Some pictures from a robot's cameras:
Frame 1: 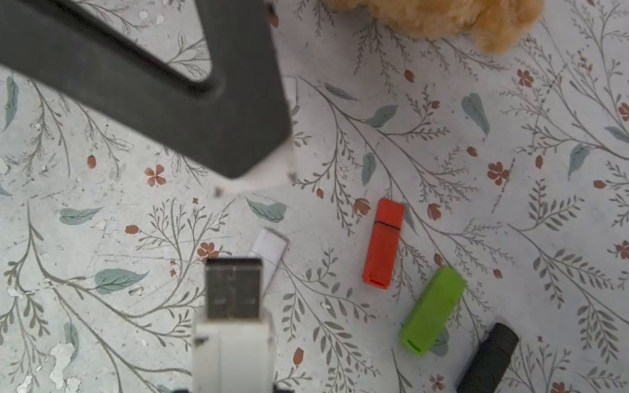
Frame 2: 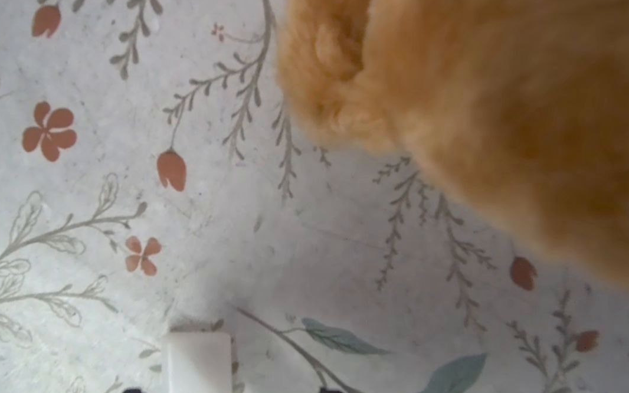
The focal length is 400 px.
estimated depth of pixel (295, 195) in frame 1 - 27 centimeters.
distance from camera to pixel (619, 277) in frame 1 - 34 centimeters.
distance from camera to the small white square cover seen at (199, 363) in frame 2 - 12 centimeters.
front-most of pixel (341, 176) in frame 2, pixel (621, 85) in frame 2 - Pixel (621, 85) in frame 2.
